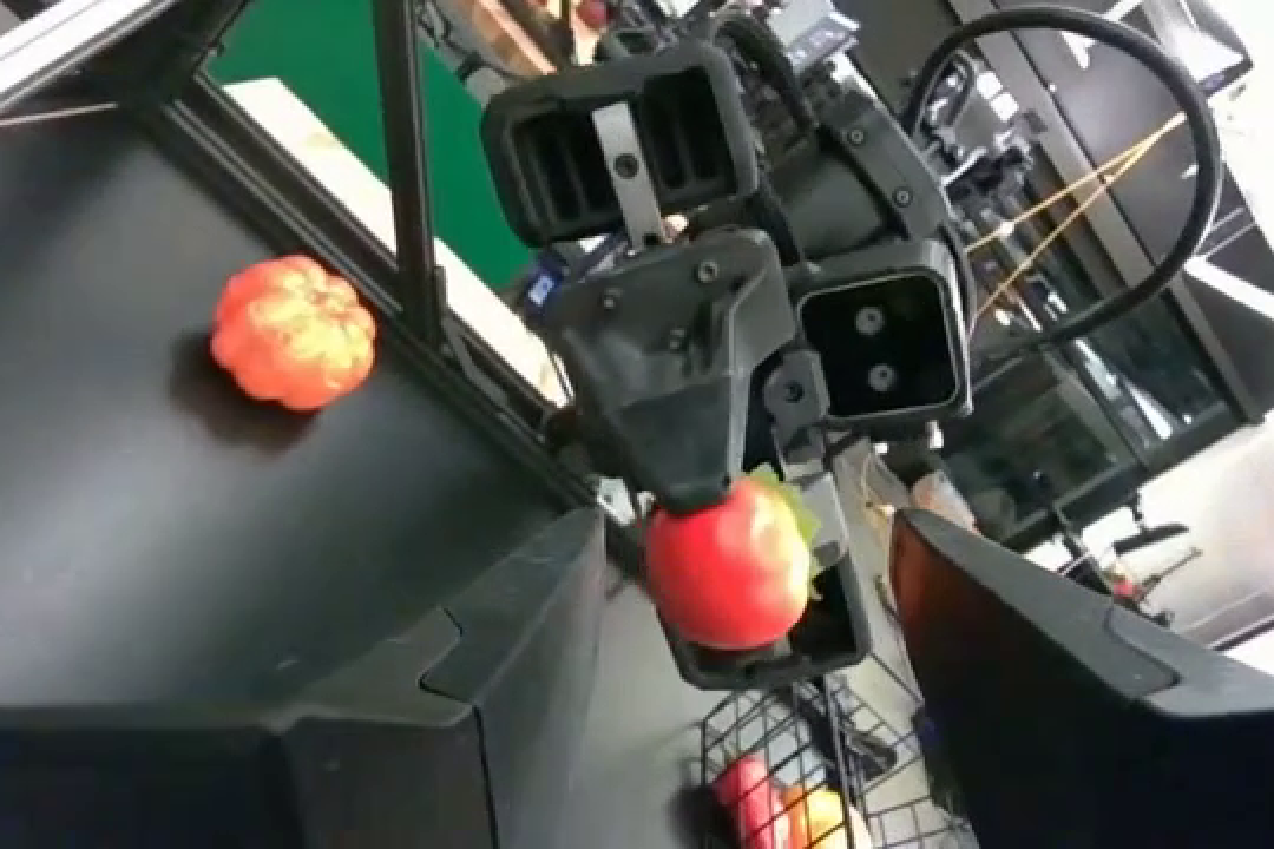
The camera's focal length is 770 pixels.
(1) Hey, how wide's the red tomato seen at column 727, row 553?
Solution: about 3.2 centimetres
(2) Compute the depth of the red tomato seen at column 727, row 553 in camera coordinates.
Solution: about 14.1 centimetres
